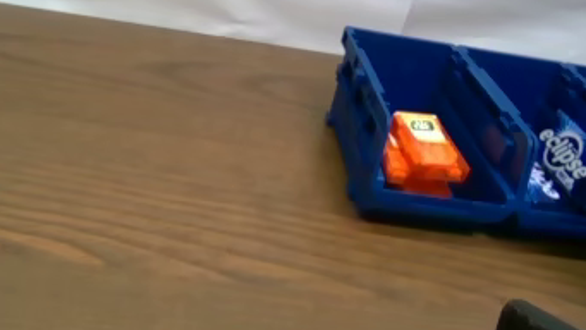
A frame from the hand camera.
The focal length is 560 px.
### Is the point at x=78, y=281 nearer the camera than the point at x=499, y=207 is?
Yep

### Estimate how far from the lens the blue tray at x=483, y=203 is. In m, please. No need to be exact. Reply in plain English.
About 0.39 m.

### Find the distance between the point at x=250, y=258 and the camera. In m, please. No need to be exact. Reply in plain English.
About 0.35 m.

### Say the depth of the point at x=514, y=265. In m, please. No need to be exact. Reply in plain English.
About 0.41 m from the camera.

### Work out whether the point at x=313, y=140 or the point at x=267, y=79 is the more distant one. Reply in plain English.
the point at x=267, y=79

